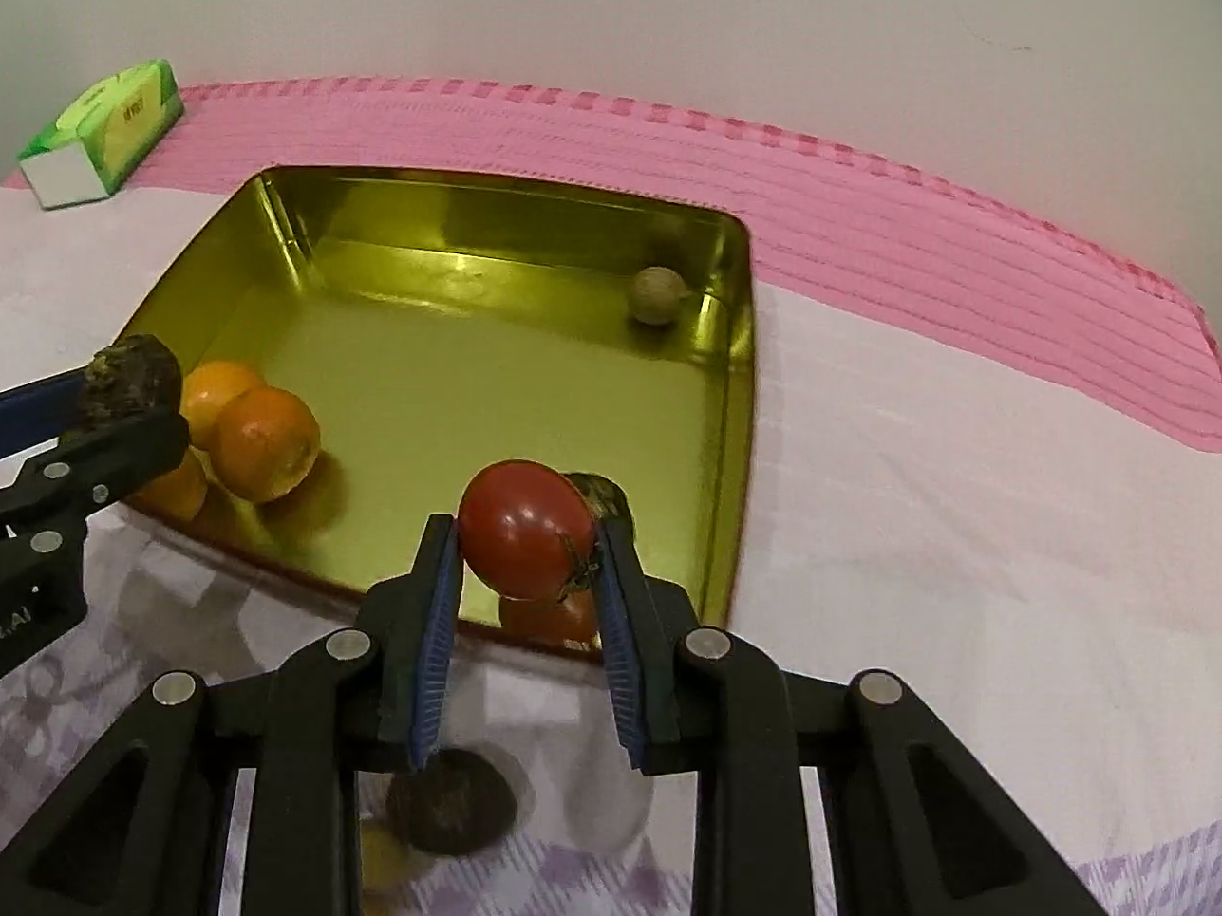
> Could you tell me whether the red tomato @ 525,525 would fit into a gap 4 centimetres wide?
yes
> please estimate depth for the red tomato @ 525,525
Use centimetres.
10.8
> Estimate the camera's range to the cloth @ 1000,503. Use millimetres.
187
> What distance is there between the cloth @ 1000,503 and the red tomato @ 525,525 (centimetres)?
22.2
